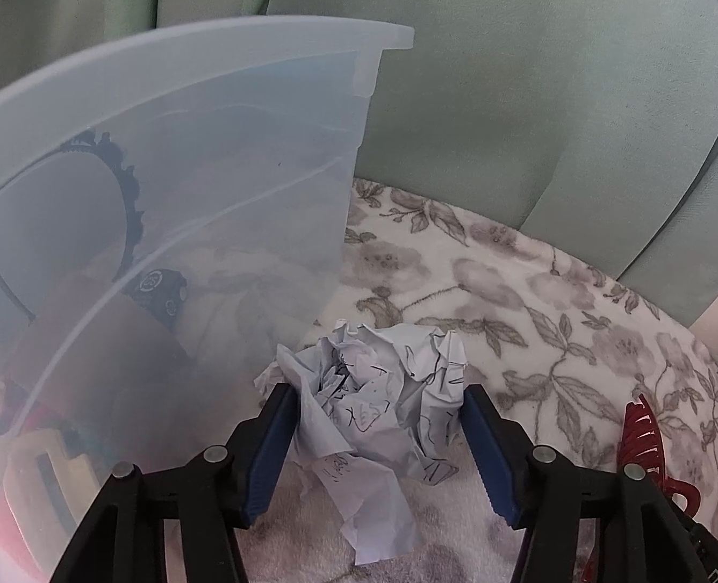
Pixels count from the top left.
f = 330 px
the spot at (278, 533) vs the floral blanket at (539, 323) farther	The floral blanket at (539, 323)
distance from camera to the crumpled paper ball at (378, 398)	101 mm
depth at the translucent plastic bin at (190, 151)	57 mm
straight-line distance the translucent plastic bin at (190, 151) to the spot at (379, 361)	89 mm
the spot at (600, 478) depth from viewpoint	58 mm
